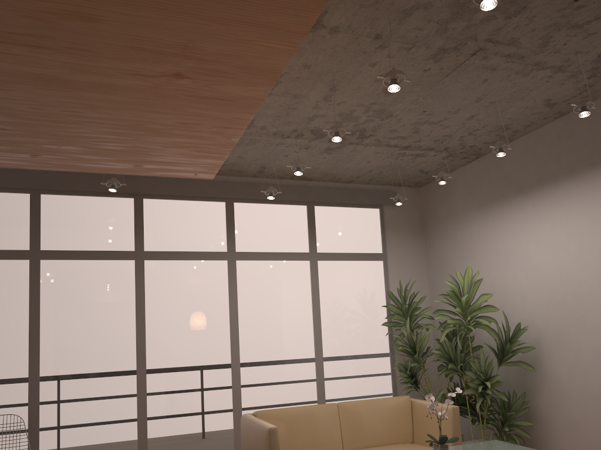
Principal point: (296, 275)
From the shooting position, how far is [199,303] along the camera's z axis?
19.0 feet

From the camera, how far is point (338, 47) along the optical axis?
3.48 m

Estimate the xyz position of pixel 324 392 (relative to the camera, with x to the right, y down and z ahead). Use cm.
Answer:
(33, 139, 616)

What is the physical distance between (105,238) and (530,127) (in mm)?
4471

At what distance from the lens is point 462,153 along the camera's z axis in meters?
5.73

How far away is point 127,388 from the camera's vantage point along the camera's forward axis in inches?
213

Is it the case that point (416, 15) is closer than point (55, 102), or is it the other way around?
point (55, 102)

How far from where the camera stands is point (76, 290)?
5.36 m

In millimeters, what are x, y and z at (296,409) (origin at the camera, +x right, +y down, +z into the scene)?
(-7, 1237, 4752)

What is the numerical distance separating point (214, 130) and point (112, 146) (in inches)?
24.5

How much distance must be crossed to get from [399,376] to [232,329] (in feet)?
6.56

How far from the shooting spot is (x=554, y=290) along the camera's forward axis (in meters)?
4.94

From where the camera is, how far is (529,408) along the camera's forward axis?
16.9 ft

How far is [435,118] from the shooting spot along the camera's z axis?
4.74 m

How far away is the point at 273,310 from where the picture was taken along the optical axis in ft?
19.9

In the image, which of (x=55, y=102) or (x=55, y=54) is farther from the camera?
(x=55, y=102)

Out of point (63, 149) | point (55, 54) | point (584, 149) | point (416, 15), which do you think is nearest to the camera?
point (55, 54)

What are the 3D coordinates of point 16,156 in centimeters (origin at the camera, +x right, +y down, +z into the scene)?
(-165, -70, 305)

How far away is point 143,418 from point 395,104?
13.0ft

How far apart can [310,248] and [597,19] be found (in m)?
3.73

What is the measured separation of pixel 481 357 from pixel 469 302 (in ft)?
1.77

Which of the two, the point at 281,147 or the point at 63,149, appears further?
the point at 281,147

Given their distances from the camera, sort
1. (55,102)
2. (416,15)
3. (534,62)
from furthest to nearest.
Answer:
(534,62) > (416,15) > (55,102)
